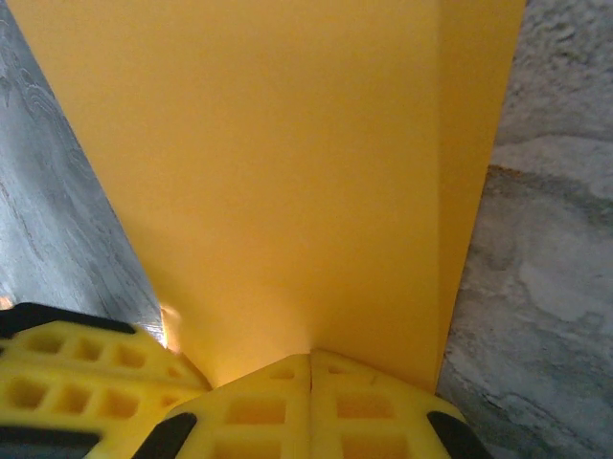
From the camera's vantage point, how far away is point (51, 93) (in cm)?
16.0

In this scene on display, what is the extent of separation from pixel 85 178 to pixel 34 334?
0.069m

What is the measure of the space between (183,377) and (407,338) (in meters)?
0.086

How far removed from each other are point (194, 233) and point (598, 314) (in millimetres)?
94

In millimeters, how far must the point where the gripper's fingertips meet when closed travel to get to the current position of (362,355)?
17

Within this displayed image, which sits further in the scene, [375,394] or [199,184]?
[199,184]

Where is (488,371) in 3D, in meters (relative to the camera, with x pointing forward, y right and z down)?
(0.067, 0.033, 0.026)

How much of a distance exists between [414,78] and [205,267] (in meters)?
0.078

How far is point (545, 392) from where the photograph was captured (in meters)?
0.061

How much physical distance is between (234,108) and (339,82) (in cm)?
2.9

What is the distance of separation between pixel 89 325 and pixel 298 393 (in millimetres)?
94

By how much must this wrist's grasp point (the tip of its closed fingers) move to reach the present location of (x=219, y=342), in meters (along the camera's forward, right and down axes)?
(0.025, -0.029, 0.001)

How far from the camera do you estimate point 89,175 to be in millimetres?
155

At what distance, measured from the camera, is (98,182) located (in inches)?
5.94

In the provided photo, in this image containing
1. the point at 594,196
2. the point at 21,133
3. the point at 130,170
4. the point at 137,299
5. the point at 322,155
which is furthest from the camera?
the point at 21,133

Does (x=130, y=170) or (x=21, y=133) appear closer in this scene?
(x=130, y=170)

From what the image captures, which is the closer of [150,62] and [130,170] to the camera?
[150,62]

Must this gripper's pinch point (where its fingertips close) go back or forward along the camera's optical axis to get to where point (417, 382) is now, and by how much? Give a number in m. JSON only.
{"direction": "back", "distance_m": 0.018}

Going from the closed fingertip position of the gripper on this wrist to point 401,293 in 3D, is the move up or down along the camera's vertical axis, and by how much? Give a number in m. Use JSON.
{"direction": "up", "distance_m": 0.023}

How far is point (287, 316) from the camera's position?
0.095m

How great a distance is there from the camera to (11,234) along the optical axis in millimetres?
258

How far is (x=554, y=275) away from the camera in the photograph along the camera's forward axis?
2.24 inches

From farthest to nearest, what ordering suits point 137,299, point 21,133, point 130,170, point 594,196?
point 21,133 > point 137,299 > point 130,170 > point 594,196

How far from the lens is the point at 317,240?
0.268 ft

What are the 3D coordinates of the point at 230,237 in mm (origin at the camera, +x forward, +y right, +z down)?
(100, -21, 2)

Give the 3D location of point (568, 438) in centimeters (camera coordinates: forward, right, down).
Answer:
(6.1, 4.3, 3.4)

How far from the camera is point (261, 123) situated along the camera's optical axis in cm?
8.2
